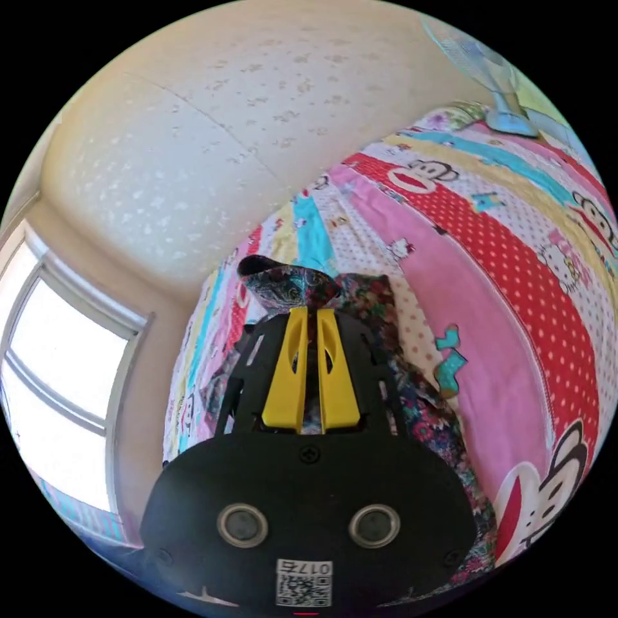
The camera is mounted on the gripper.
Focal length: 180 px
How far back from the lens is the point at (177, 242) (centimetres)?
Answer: 89.8 cm from the camera.
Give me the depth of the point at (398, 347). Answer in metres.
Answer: About 0.200 m.
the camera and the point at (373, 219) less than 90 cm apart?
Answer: Yes.
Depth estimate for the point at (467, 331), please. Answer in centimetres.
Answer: 15.8 cm or so.
